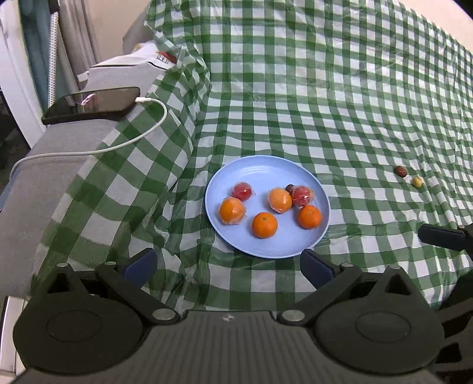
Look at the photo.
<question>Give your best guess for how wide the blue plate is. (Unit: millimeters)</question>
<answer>197</answer>
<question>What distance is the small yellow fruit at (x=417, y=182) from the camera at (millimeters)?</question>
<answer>377</answer>
